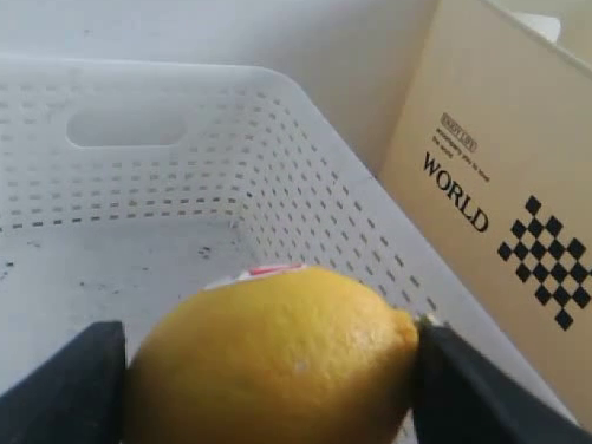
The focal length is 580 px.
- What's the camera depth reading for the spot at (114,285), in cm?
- 26 centimetres
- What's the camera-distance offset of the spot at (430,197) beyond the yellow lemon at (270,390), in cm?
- 21 centimetres
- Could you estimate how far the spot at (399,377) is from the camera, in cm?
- 11 centimetres
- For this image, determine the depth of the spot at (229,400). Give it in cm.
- 9 centimetres
